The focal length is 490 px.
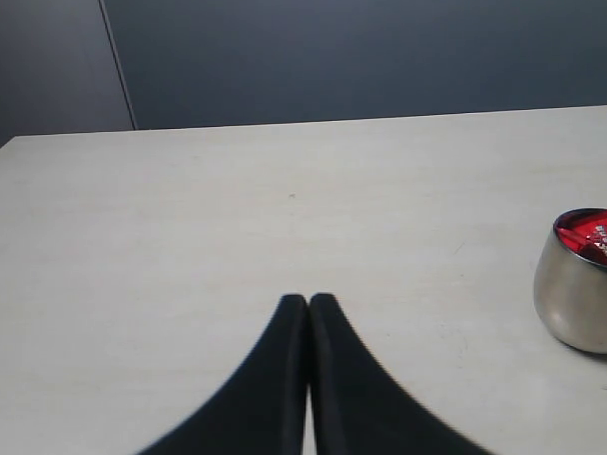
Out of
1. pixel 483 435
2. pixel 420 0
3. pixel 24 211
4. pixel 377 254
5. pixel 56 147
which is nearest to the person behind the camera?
pixel 483 435

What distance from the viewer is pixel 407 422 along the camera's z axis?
0.069 meters

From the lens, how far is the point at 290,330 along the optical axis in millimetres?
98

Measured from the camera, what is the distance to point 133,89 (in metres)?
0.960

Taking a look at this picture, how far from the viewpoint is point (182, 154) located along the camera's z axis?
652 mm

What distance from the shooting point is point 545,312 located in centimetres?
36.1

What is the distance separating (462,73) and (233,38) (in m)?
0.441

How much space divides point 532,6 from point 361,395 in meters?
0.985

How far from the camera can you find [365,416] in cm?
7.0

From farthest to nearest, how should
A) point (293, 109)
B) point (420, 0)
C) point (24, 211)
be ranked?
point (293, 109) > point (420, 0) > point (24, 211)

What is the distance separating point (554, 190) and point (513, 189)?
4.2cm

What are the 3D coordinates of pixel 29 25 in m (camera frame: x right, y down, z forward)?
(-0.490, -0.362, 0.872)

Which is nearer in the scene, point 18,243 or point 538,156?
point 18,243

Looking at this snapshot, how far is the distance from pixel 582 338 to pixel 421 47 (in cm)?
70.7

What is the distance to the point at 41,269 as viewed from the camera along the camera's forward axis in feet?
1.522

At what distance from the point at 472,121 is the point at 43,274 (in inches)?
22.40

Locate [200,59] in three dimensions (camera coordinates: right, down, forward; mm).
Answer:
(-195, -320, 925)

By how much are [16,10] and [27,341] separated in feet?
2.369

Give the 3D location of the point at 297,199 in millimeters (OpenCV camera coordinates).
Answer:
(-6, -31, 544)

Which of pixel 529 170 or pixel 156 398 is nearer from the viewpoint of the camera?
pixel 156 398

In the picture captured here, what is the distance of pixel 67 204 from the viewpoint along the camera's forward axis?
1.831 feet

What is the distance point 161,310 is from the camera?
1.341 ft

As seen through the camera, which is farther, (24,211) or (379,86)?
(379,86)
